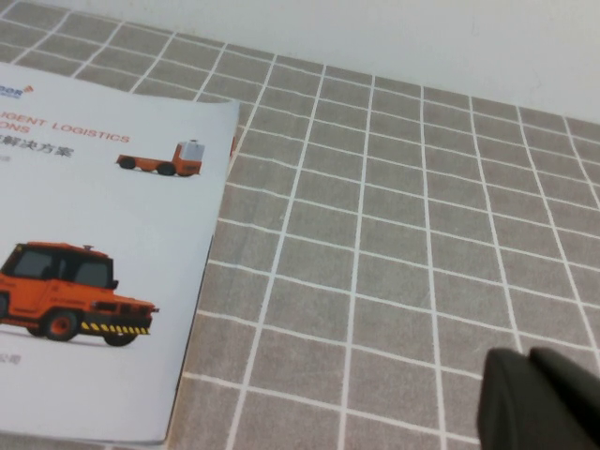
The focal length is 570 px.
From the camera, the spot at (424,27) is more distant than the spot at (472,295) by 17.1 cm.
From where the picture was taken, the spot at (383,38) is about 54.0 cm away.
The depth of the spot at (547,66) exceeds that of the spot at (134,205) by 18.8 cm.
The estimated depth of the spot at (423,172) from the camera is 45.5 cm.
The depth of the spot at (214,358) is 28.6 cm.
